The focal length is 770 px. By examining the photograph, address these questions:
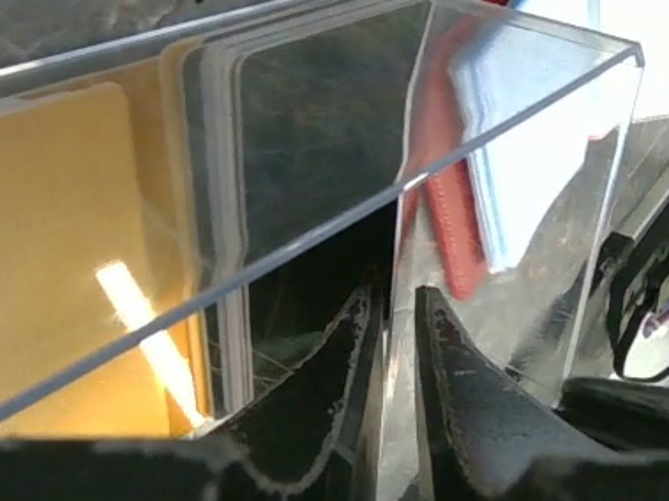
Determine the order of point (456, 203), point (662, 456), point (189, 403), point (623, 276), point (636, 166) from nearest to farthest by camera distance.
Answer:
1. point (662, 456)
2. point (189, 403)
3. point (456, 203)
4. point (636, 166)
5. point (623, 276)

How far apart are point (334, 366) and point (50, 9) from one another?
0.223 feet

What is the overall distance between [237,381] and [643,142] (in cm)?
27.1

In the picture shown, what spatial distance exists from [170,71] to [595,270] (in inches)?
12.14

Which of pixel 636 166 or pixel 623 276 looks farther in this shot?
pixel 623 276

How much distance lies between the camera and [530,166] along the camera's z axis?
24.3 cm

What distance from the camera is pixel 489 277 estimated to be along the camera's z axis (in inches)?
10.95

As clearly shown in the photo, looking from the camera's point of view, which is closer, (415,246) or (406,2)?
(406,2)

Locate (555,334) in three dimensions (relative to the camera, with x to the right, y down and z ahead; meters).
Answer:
(0.110, 0.041, 0.372)

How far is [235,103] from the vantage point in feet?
0.45

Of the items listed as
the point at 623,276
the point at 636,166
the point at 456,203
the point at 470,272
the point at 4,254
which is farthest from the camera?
the point at 623,276

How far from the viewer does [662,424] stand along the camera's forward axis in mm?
109

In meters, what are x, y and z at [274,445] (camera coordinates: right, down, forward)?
(-0.006, 0.019, 0.076)

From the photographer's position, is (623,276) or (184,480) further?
(623,276)

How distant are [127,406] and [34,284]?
42 mm

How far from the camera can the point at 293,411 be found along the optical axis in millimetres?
87

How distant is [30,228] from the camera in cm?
12.1

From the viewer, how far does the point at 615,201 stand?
0.36 meters

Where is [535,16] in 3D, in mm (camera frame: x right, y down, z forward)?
(51, -59, 187)

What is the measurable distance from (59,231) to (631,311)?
0.40m

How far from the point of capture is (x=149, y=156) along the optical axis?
5.17 inches

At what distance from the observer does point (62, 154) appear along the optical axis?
0.401 ft
